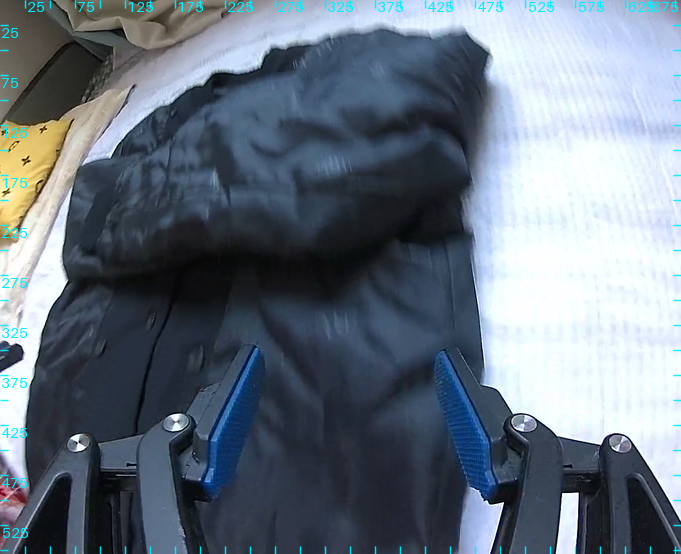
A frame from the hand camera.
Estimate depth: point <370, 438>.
Roughly 14.3 cm from the viewpoint.
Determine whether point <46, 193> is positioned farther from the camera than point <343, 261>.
Yep
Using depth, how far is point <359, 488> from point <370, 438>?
Best guess: 2.3 cm.
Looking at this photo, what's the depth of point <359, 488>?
The depth is 13.4 cm.
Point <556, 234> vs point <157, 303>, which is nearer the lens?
Point <556, 234> is closer to the camera.
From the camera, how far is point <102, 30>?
I'd say 61.8 cm.
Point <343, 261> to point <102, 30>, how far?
It comes to 100.3 cm.
